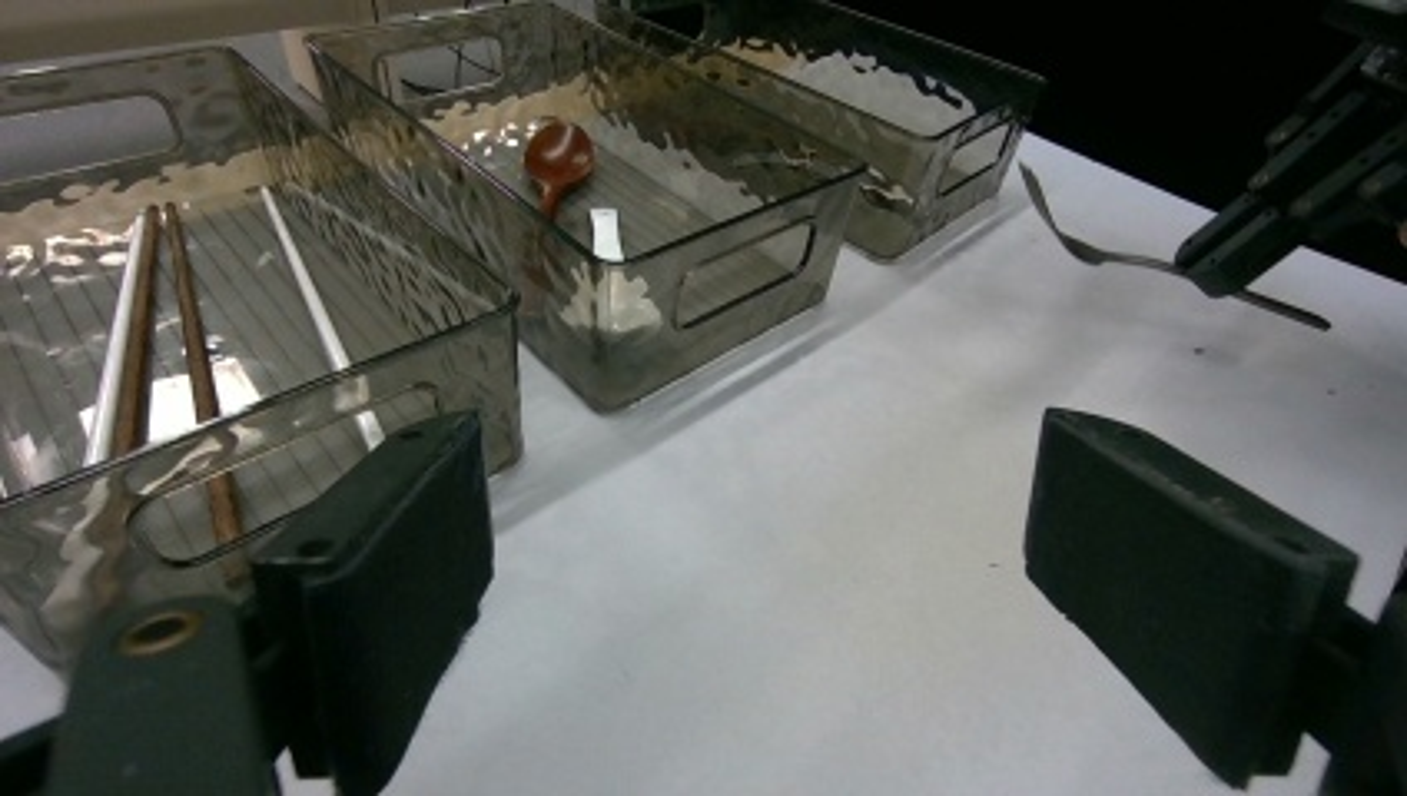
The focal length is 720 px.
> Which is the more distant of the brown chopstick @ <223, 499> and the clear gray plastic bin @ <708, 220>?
The clear gray plastic bin.
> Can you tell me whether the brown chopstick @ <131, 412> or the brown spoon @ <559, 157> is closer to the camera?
The brown chopstick.
